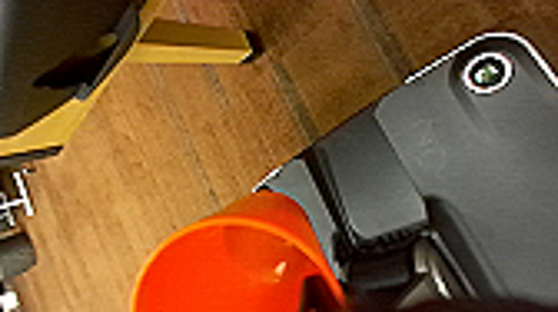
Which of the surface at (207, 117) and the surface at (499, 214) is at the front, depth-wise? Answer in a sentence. The surface at (499, 214) is nearer.
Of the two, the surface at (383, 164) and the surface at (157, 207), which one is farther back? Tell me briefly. Farther: the surface at (157, 207)
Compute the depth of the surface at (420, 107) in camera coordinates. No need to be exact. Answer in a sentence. It's roughly 496 millimetres from the lens.
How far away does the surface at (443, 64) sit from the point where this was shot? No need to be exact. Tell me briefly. 464 millimetres.
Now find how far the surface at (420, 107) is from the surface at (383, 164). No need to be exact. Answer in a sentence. The distance is about 135 millimetres.
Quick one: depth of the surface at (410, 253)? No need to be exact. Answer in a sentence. It's about 468 millimetres away.
